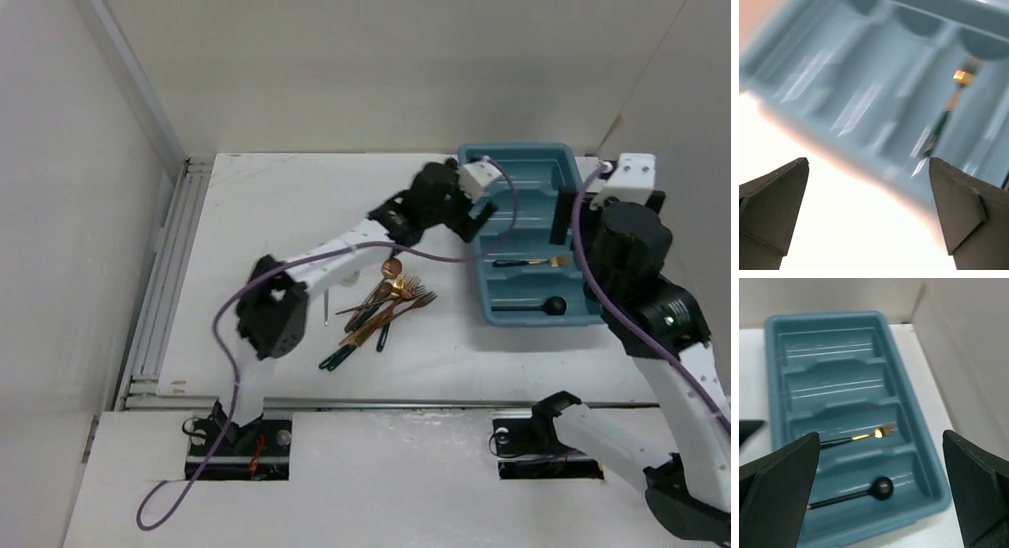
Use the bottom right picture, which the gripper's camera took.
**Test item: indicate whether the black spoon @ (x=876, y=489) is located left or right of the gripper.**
left

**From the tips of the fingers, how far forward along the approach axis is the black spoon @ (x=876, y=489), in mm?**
About 95mm along the axis.

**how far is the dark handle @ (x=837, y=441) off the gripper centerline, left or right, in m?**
Approximately 0.107m left.

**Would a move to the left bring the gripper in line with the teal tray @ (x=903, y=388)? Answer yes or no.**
No.

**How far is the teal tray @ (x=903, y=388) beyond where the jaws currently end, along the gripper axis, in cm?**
29.3cm more.

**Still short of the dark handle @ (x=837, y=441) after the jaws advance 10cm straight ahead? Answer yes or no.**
Yes.

